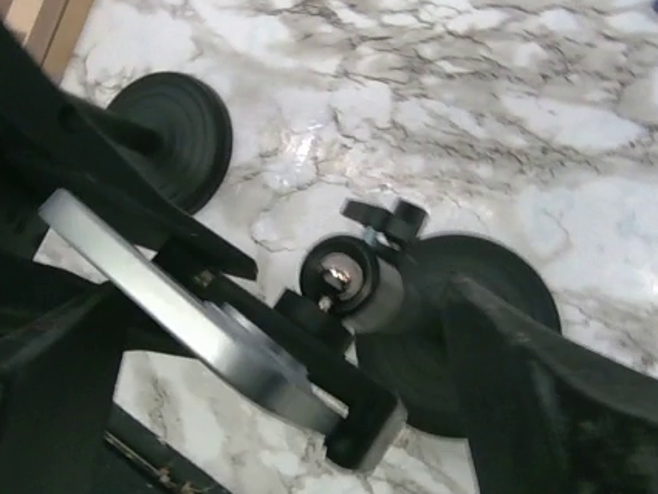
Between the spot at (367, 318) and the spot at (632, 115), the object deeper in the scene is the spot at (632, 115).
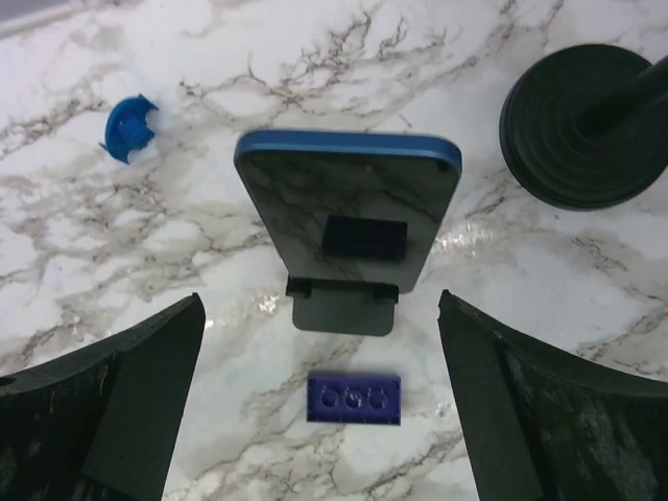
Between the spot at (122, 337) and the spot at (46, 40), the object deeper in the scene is the spot at (46, 40).
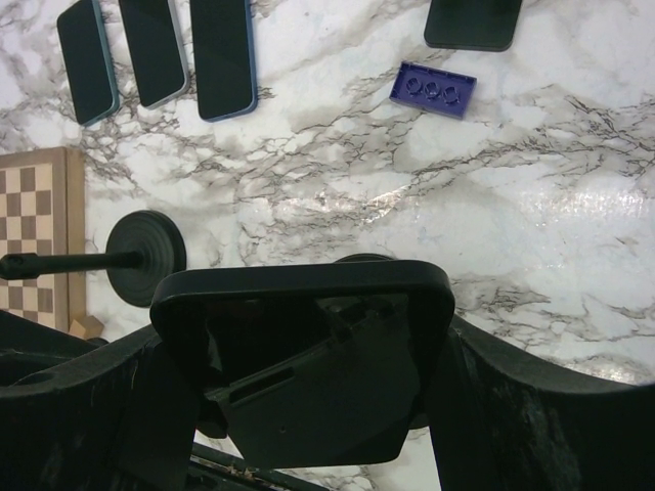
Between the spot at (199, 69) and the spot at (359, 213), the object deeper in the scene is the spot at (199, 69).
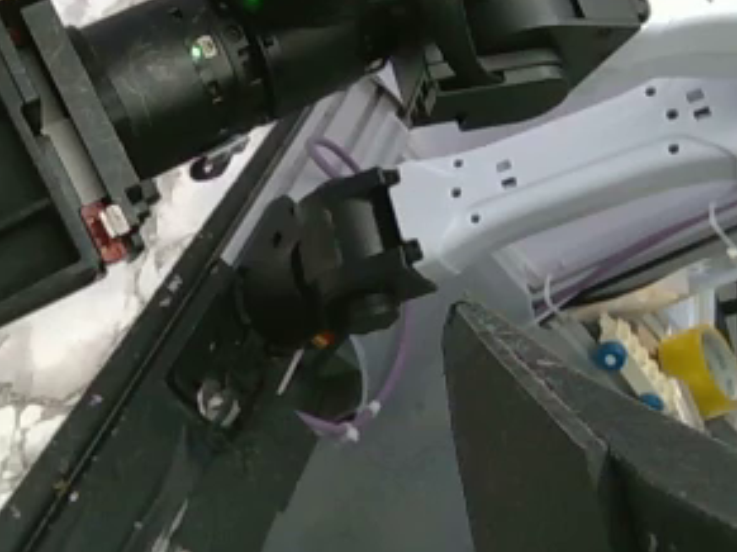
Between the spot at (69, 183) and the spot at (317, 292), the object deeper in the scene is the spot at (317, 292).
